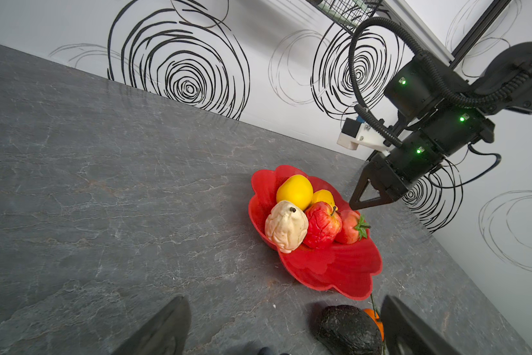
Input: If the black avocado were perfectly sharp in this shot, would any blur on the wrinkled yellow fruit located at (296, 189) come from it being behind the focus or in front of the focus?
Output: behind the focus
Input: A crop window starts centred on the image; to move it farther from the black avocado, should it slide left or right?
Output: left
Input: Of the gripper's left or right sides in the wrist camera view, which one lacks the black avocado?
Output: left
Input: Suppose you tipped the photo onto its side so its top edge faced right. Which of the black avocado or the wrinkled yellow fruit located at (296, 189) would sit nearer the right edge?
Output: the wrinkled yellow fruit
